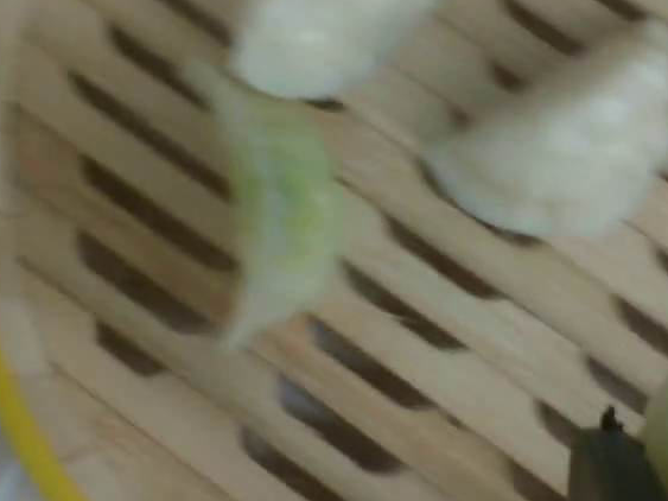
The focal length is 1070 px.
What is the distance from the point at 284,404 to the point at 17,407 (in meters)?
0.056

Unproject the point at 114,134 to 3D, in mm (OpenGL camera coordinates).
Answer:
(-47, 25, -231)

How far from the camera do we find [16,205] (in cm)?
22.4

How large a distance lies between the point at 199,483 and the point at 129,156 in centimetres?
7.1

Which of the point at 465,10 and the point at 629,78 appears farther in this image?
the point at 465,10

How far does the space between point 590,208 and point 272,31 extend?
0.236 feet

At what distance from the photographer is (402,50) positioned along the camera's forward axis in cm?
23.4

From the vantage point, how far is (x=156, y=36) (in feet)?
0.767

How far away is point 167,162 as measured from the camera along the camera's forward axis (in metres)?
0.232

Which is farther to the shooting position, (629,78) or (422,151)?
(422,151)

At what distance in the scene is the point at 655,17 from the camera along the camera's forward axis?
0.233m

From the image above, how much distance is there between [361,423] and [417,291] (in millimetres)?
30

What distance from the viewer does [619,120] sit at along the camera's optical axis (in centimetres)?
20.9

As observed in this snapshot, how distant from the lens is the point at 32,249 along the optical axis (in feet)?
0.737

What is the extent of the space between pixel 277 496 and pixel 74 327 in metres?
0.055

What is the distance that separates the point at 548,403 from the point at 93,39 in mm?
124

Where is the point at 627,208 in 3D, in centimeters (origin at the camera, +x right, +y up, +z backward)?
(6.0, 0.9, -22.2)

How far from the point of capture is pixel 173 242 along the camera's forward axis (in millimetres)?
230

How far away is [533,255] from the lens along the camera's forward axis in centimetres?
22.6

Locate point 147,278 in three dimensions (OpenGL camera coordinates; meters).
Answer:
(-0.040, -0.006, -0.228)
